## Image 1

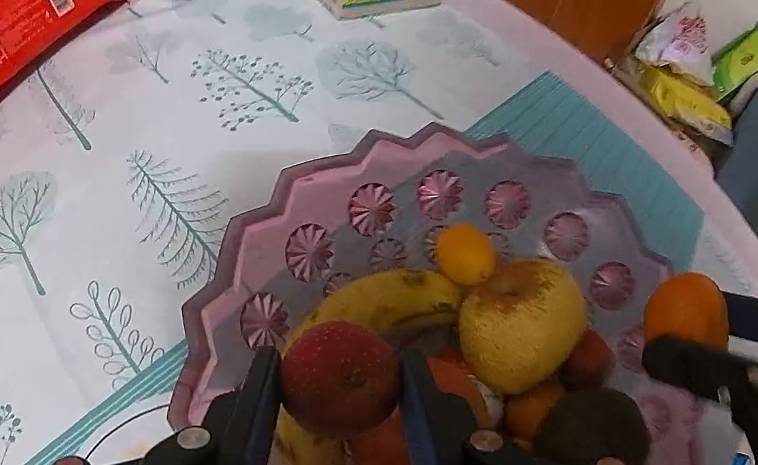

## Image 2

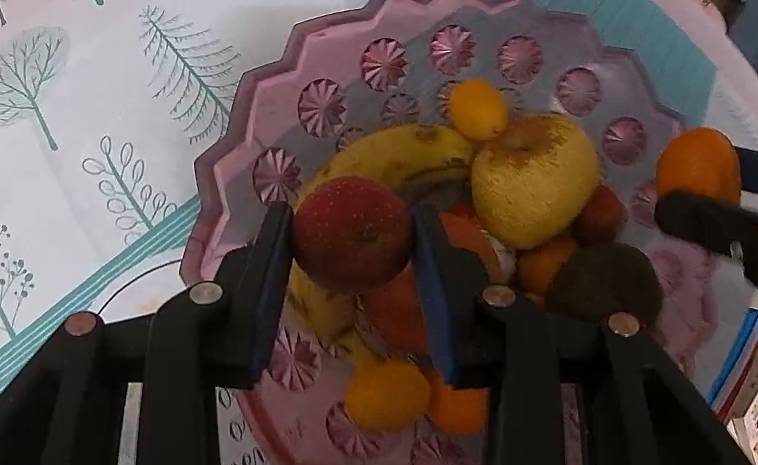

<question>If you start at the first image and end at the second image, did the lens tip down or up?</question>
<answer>down</answer>
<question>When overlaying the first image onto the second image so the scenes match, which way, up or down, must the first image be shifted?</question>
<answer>up</answer>
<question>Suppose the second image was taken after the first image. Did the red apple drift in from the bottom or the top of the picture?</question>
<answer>the bottom</answer>
